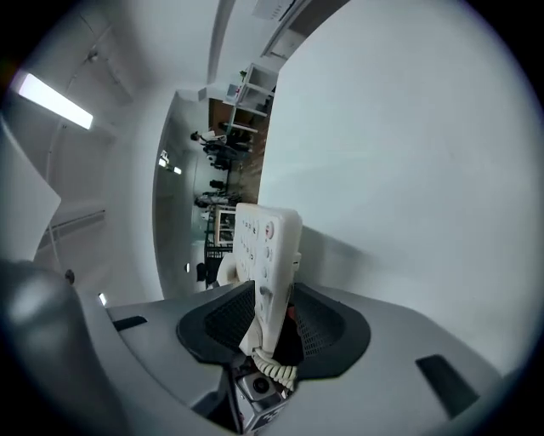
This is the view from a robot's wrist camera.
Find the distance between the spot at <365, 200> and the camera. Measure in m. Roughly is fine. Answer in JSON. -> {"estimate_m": 0.11}
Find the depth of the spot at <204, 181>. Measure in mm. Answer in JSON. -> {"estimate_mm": 5589}
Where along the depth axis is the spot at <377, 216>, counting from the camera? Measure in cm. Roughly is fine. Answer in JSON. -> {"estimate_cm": 10}
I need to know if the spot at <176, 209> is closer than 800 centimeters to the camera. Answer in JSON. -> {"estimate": true}
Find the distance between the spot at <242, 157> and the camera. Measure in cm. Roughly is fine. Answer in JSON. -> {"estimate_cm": 376}
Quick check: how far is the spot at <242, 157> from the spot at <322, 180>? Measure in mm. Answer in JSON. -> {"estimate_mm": 4171}
